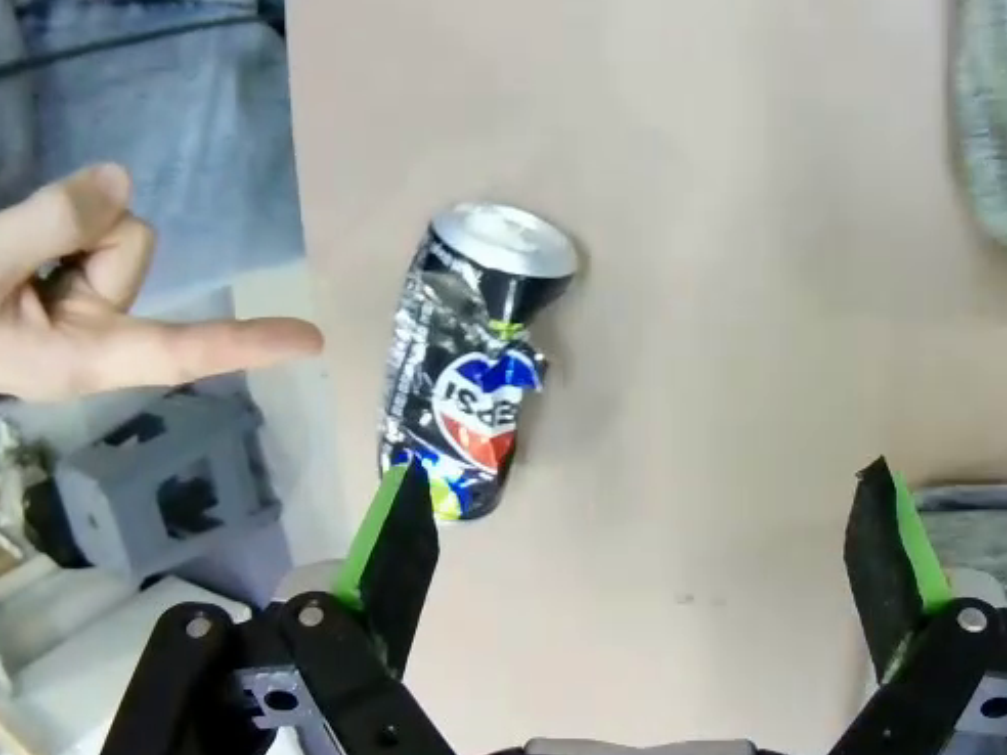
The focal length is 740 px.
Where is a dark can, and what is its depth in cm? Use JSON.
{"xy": [488, 264], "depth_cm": 23.2}
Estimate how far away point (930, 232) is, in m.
0.228
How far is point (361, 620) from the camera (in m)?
0.100
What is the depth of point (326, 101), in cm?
29.8
